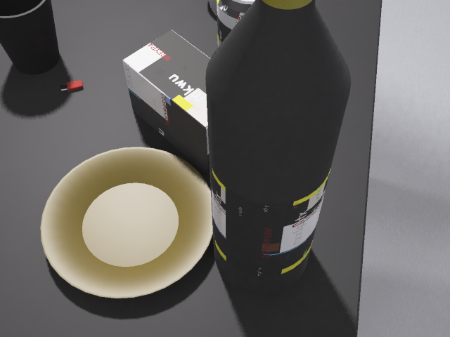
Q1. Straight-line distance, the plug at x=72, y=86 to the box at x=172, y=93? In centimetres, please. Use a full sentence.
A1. The segment joining the plug at x=72, y=86 and the box at x=172, y=93 has a length of 16.4 centimetres.

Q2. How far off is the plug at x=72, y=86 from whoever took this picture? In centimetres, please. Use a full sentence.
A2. The plug at x=72, y=86 appears at a camera distance of 65.5 centimetres.

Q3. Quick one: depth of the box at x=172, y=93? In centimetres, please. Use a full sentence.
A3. Looking through the camera, the box at x=172, y=93 is about 55.0 centimetres away.

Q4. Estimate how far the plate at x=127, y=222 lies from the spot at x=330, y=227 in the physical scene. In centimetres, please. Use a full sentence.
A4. The direct distance between the spot at x=330, y=227 and the plate at x=127, y=222 works out to 19.5 centimetres.

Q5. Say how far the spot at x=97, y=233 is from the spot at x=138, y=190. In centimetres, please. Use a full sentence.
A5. The distance separating the spot at x=97, y=233 and the spot at x=138, y=190 is roughly 5.9 centimetres.

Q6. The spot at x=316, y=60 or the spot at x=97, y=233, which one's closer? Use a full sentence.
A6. In the depth comparison of the spot at x=97, y=233 and the spot at x=316, y=60, the closer one is the spot at x=316, y=60.

